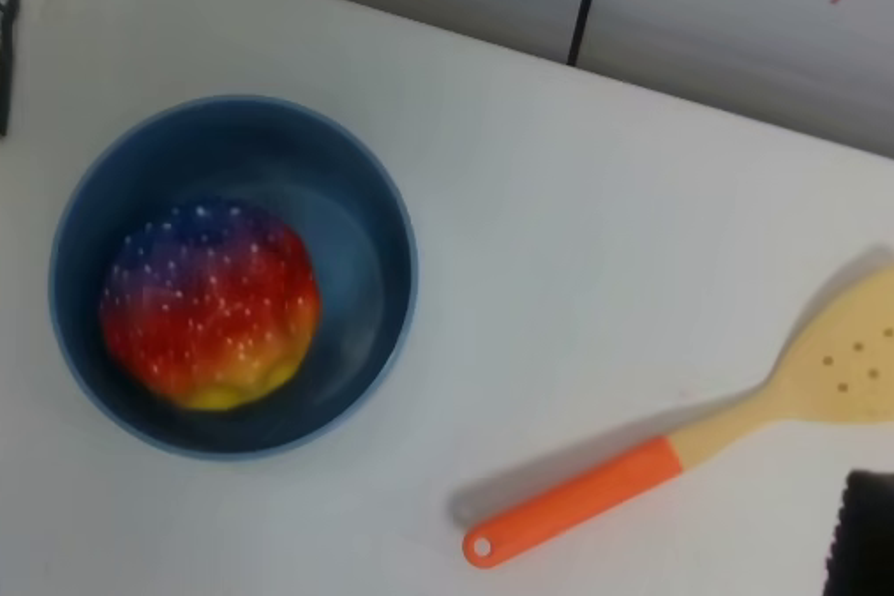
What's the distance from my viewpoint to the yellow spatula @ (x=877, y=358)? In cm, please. 36.0
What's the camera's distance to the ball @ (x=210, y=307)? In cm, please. 33.8
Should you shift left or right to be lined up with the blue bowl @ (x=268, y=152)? left
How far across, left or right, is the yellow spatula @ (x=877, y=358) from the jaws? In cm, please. right: 15.9
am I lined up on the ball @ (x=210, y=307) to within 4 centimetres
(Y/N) N
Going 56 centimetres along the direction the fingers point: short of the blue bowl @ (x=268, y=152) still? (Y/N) N
